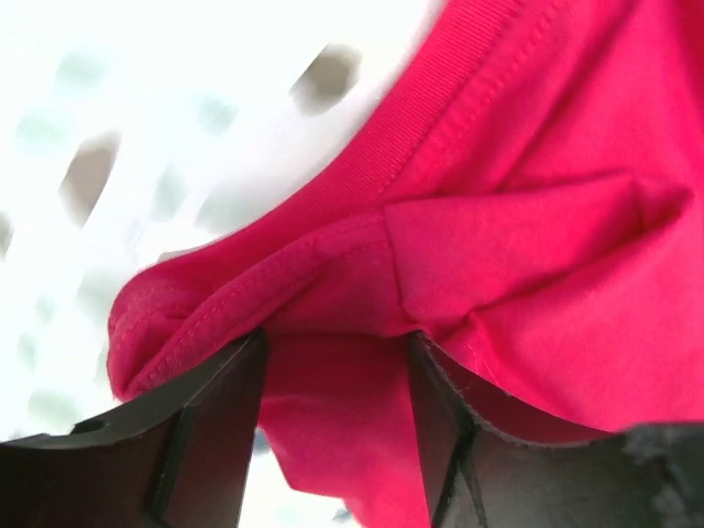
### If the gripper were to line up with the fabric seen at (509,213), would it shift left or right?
right

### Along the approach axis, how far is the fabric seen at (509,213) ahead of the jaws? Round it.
0.02 metres

